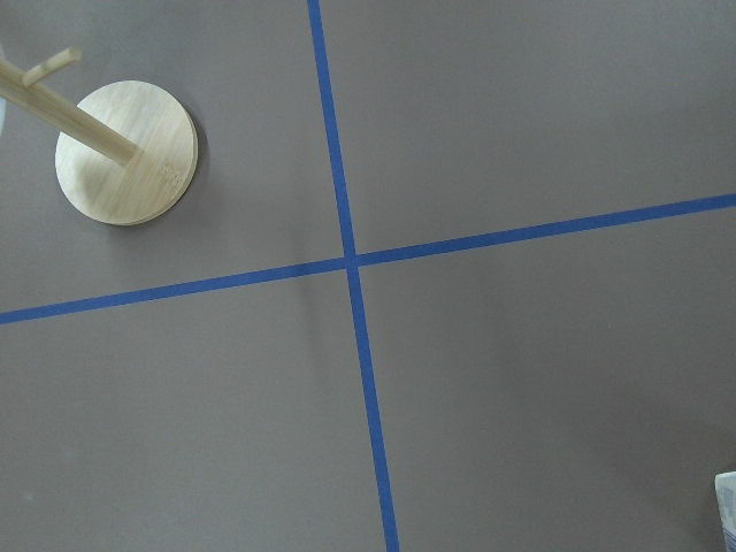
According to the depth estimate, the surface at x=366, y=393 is 43.3 centimetres from the camera.
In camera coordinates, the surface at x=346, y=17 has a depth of 46.5 centimetres.
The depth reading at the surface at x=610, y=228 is 42.4 centimetres.
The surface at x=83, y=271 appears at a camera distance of 46.9 centimetres.
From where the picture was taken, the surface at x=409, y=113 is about 45.1 centimetres away.
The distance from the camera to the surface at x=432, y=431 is 42.4 centimetres.
